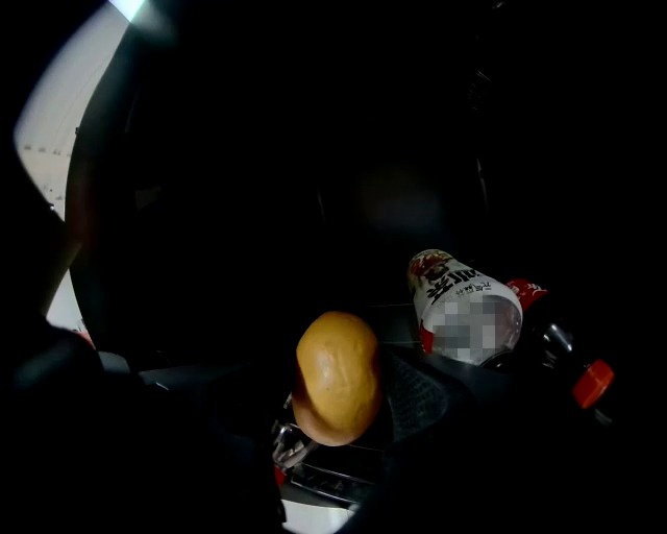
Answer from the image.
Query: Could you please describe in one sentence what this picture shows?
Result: The picture shows a yellowish-brown, rounded item that looks like a bread roll near the bottom centre, with a labelled white container and a dark bottle with a red cap to its right, all in very dark surroundings.
Query: camera to the spot at pixel [428, 298] distance pls
Result: 12.7cm
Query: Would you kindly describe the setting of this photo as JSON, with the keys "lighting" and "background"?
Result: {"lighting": "very dim, with a bright area at the left edge", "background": "mostly black"}
Query: In this picture, how far from the camera is the labelled cup @ [465, 308]?
Result: 9.0cm
